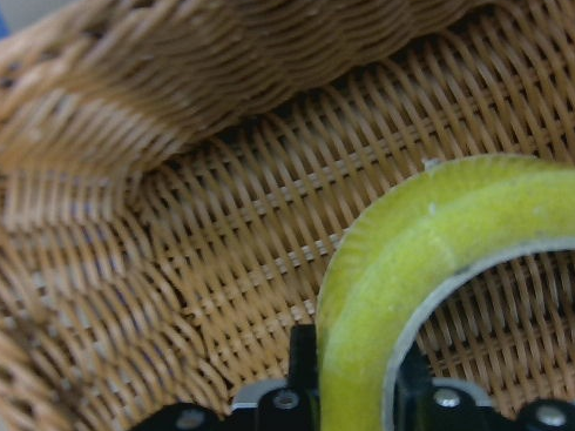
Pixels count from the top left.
How far is the point at <414, 302> from me, looking through this camera (centimeters)? Number only.
12.4
I want to know how far the point at <66, 135> is from the camera. Measure in centimeters. Number only.
15.8
Please verify whether the lens is less than 20 cm from the point at <569, 224>.
yes
ok so the point at <478, 203> and the point at <211, 121>, which one is further away from the camera in this shot
point at <211, 121>
How far into the scene is the point at <193, 253>, counting from the camera (centimeters)? Number only.
19.5
how far between the point at <66, 284> and the point at <66, 135>
Measure in centimeters. Number only.
4.6
